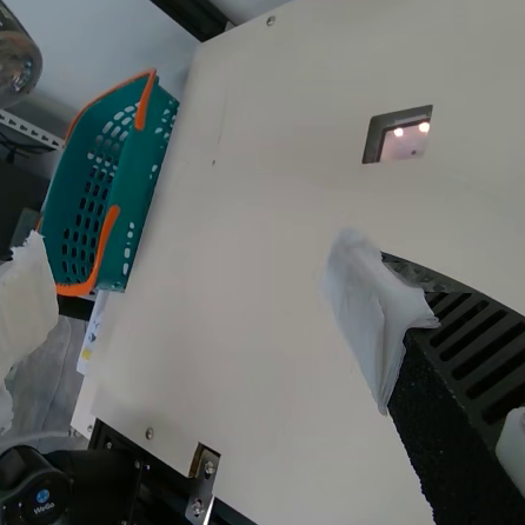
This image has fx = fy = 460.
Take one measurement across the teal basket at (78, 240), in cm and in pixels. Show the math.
True size ≈ 38.7 cm
Edges: (71, 296), (135, 76)
Size in pixels = √((135 − 71)² + (296 − 76)²) = 229 px
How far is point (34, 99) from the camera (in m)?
1.293
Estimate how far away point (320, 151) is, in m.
0.490
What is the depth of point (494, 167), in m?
0.356
